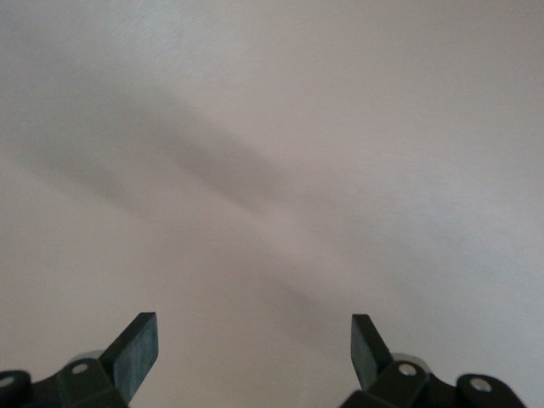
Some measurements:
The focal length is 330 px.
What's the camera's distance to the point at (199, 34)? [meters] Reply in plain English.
The point at (199, 34) has a depth from the camera of 0.223 m.
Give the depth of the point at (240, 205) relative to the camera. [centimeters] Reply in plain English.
From the lens, the point at (240, 205) is about 25.6 cm away.
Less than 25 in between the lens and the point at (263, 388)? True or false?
true
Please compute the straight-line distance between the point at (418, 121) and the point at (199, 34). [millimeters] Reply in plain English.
The segment joining the point at (418, 121) and the point at (199, 34) has a length of 165 mm.
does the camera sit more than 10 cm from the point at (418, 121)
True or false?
true
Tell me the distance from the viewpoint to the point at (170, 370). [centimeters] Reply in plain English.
The point at (170, 370) has a depth from the camera of 30.3 cm.
